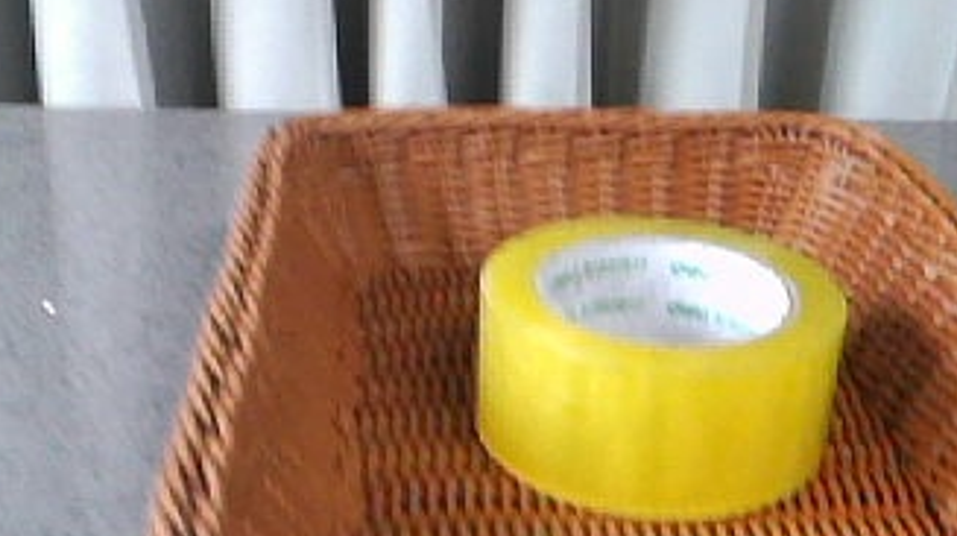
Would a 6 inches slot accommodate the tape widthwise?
Yes

